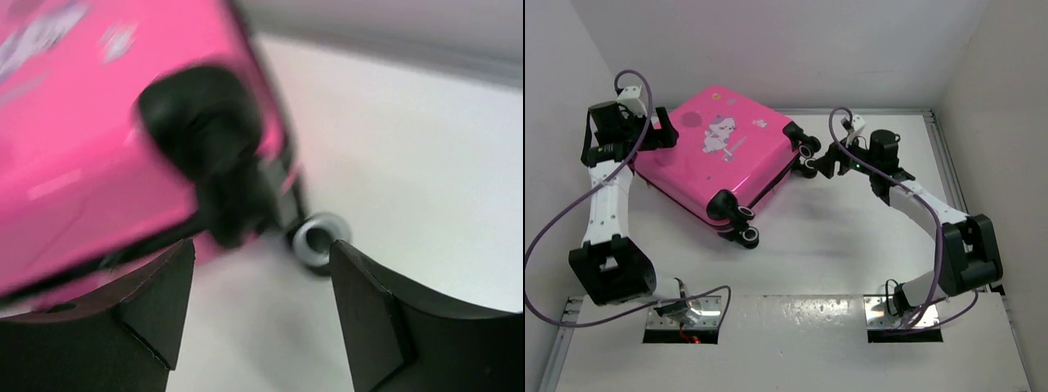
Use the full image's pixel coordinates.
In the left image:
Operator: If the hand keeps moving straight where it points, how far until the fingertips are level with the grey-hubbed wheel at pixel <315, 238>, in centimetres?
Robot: About 9.0 centimetres, forward only.
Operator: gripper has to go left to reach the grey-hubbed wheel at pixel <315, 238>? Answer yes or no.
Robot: No.
